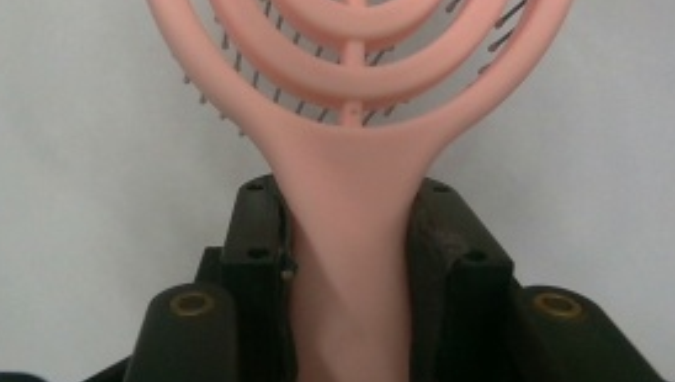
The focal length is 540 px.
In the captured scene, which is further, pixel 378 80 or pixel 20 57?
pixel 20 57

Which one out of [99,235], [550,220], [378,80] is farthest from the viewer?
[550,220]

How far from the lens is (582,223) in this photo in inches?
6.37

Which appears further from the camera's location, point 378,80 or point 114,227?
point 114,227

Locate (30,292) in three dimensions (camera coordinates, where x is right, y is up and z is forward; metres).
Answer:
(-0.079, -0.026, 0.131)

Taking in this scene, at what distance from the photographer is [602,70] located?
182 mm

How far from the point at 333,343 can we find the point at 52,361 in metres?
0.090

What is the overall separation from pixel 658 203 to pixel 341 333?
13.4cm

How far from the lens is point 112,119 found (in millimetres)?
151

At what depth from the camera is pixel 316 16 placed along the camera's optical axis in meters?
0.076

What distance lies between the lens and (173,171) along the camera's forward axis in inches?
5.83

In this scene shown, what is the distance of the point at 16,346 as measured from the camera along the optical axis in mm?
126

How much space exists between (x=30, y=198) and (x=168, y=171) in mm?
38

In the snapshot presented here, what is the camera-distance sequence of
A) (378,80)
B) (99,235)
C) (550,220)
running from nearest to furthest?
(378,80), (99,235), (550,220)

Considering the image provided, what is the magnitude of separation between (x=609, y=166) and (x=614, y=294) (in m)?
0.039

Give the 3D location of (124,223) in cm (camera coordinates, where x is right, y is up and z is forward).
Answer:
(-5.8, -0.9, 14.1)

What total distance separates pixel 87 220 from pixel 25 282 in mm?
22

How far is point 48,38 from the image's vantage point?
0.156 m

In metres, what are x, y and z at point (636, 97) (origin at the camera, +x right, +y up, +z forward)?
(0.095, 0.030, 0.180)

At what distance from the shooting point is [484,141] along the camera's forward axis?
166 millimetres

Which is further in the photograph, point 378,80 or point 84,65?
point 84,65

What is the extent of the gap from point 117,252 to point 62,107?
0.048 meters

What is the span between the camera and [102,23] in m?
0.160
